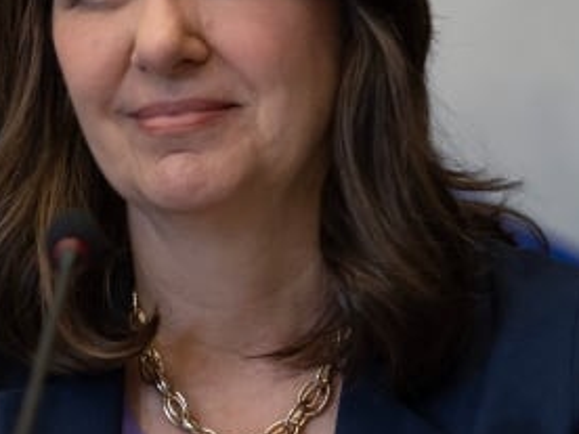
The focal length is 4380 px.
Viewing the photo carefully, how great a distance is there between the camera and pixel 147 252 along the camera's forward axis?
12.7 feet

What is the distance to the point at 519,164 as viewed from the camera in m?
5.37

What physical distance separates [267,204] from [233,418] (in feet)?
0.62

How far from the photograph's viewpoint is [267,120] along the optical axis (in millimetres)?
3646

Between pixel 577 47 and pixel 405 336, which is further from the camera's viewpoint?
pixel 577 47

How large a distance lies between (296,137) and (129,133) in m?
0.16

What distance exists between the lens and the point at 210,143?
360 cm

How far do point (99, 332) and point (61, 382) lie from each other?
0.18 feet

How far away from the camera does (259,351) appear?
12.7 ft

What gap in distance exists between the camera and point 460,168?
166 inches

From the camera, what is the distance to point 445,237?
389 centimetres

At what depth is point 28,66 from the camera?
3938mm

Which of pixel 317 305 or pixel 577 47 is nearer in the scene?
pixel 317 305

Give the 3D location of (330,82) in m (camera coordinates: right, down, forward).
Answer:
(0.04, -0.12, 3.80)

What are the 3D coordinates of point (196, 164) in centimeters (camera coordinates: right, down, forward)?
(-8, -4, 359)

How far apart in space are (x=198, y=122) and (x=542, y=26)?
1.81 meters

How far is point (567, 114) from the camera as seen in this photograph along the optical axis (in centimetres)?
539

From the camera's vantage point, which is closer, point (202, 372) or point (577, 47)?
point (202, 372)

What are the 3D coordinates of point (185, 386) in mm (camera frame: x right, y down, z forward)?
(-91, 149, 3851)

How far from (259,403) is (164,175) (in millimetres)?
308

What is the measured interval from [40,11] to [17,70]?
0.09m
